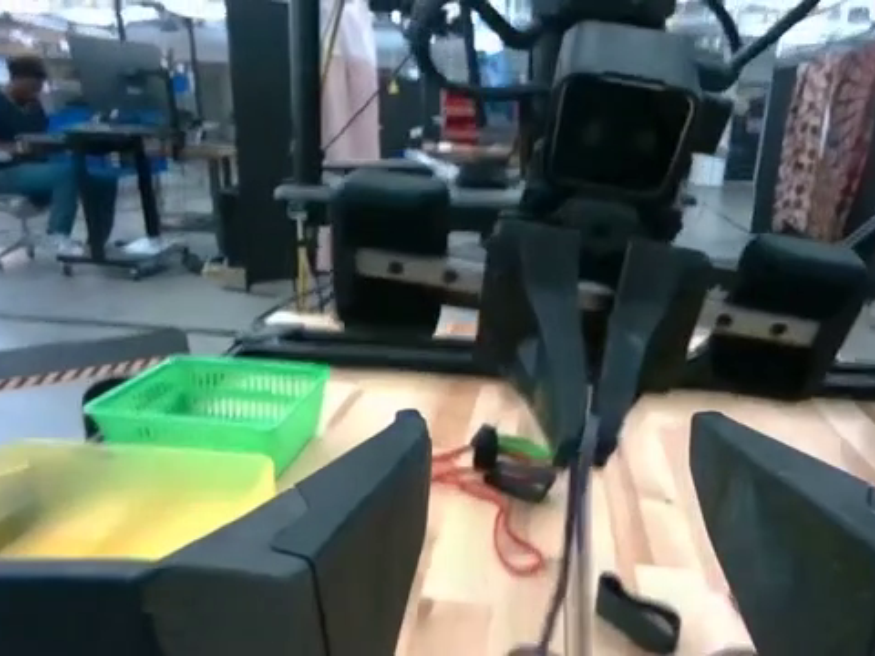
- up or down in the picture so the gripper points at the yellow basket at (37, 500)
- Down in the wrist-cam view.
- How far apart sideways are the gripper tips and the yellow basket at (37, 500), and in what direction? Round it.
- Just about 12 inches left.
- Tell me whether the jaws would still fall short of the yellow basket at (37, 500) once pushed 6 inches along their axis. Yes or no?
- Yes
